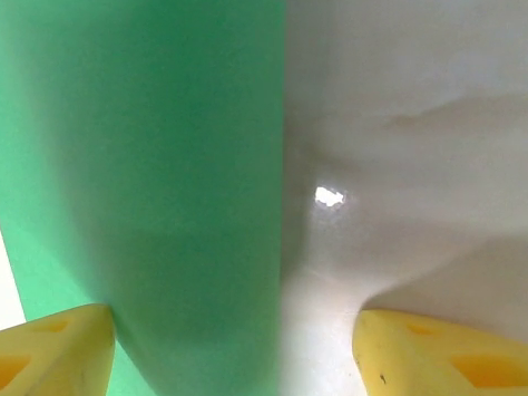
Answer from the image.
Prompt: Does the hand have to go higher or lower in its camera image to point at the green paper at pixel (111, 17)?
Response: Up.

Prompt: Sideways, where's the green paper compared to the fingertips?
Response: Left 0.8 in.

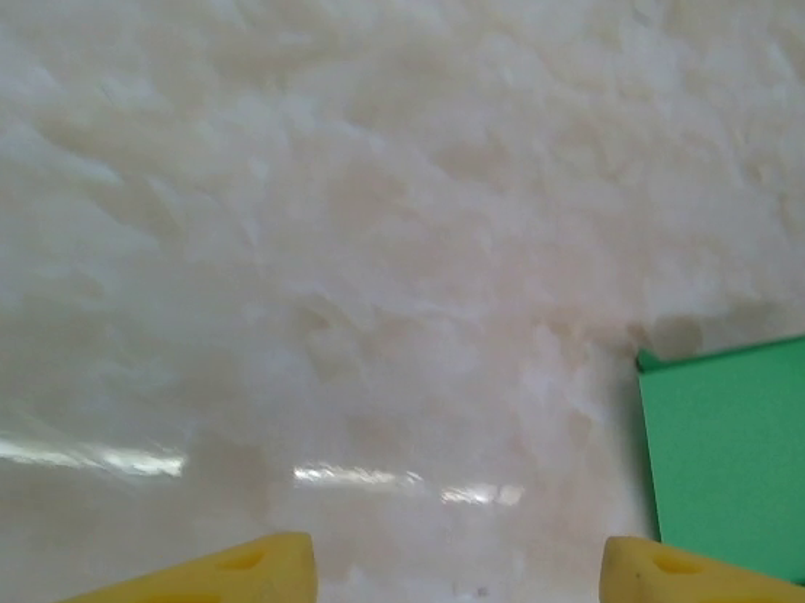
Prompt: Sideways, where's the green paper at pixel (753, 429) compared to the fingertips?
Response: Right 4.5 in.

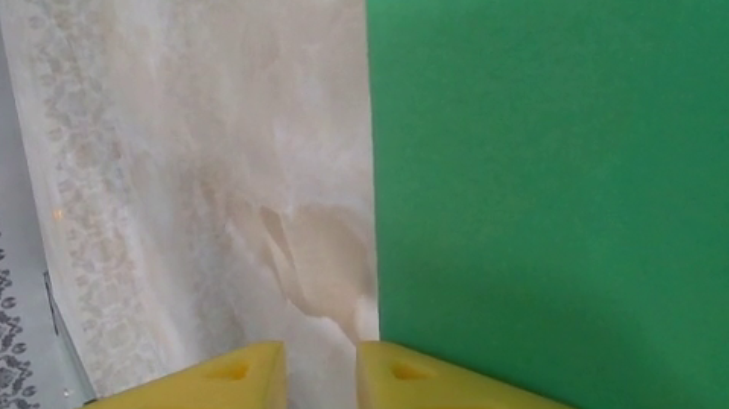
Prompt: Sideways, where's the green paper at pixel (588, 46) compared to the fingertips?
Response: Right 1.0 in.

